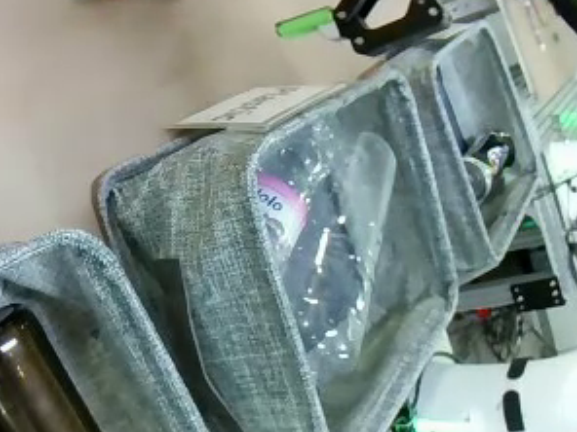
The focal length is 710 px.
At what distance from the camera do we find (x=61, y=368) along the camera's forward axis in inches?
12.67

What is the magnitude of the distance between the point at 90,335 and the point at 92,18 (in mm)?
227

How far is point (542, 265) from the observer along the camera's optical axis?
1941mm

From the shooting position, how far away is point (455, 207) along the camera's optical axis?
2.305 feet

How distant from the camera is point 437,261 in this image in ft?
2.08

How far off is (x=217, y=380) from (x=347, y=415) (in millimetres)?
128

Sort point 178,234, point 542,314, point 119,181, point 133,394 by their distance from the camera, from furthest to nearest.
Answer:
point 542,314
point 119,181
point 178,234
point 133,394

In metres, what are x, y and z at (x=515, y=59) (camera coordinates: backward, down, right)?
(-1.679, -0.397, 0.567)

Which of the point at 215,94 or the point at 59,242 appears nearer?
the point at 59,242

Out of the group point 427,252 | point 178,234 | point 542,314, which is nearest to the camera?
point 178,234

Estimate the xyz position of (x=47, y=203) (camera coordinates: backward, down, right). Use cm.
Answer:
(-39.5, -0.9, -13.9)

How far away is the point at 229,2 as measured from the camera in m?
0.58

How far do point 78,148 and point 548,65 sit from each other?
1.79 meters

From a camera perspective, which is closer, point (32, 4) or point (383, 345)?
point (32, 4)

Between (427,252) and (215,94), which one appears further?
(427,252)

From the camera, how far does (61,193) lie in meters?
0.41

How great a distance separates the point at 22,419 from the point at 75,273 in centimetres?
7.5

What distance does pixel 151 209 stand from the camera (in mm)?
405

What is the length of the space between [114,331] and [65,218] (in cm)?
9.7

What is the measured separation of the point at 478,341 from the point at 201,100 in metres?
1.85

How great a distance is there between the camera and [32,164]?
392mm

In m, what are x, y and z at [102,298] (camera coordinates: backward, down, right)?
(-0.331, 0.039, -0.089)

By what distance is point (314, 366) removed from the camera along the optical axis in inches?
21.35
